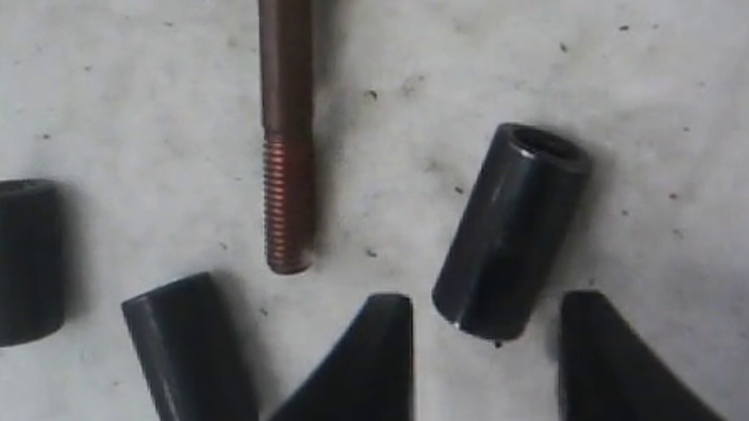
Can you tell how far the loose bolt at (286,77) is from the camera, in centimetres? 15 cm.
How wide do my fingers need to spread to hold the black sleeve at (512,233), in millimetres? Close to 17 mm.
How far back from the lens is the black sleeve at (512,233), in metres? Looks like 0.13 m.
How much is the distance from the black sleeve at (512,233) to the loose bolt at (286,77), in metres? 0.05 m
